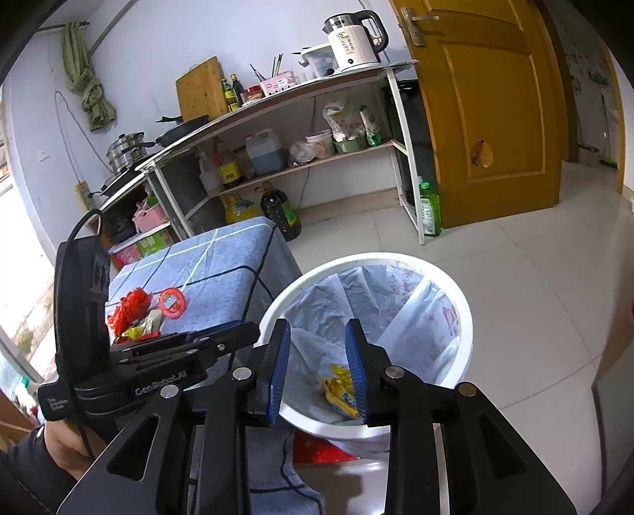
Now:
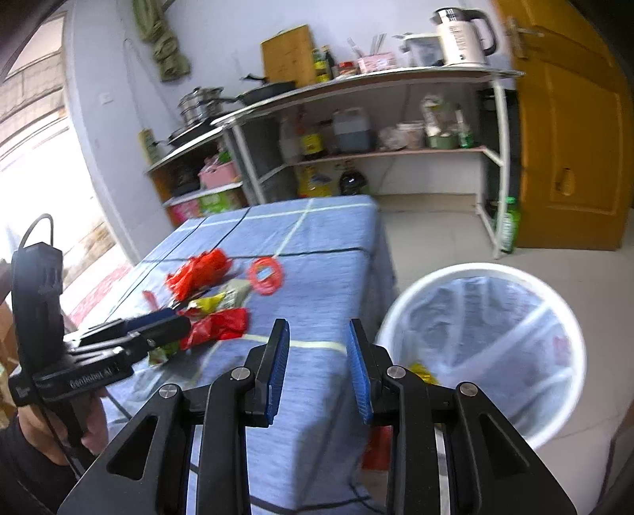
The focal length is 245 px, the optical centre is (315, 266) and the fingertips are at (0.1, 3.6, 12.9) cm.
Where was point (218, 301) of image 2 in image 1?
[142, 330]
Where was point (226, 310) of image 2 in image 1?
[145, 335]
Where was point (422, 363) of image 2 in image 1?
[329, 357]
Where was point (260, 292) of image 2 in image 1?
[170, 317]
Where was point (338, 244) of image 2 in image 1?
[229, 266]
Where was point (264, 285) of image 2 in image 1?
[171, 310]
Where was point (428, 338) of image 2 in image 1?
[326, 333]
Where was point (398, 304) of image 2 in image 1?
[273, 307]
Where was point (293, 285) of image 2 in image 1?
[194, 306]
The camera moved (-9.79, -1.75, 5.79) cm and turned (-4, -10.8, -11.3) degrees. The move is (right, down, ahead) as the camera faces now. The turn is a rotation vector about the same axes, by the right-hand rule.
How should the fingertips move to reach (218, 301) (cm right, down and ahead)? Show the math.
Match in image 1: (142, 330)
Lens distortion: too large to triangulate
Estimated depth ≈ 29.7 cm
Right of the camera ≈ -12.5 cm
Down from the camera ≈ 4.6 cm
From the fingertips = (right, down, depth) - fingertips = (-12.5, 4.6, 29.7) - (0.1, 3.6, 12.9) = (-12.6, 1.0, 16.8) cm
Would closing now pinch that exact spot? no
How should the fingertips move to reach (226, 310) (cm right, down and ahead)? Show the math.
Match in image 1: (145, 335)
Lens distortion: too large to triangulate
Estimated depth ≈ 27.9 cm
Right of the camera ≈ -10.9 cm
Down from the camera ≈ 5.3 cm
From the fingertips = (right, down, depth) - fingertips = (-10.9, 5.3, 27.9) - (0.1, 3.6, 12.9) = (-11.0, 1.7, 15.0) cm
Would closing now pinch that exact spot? no
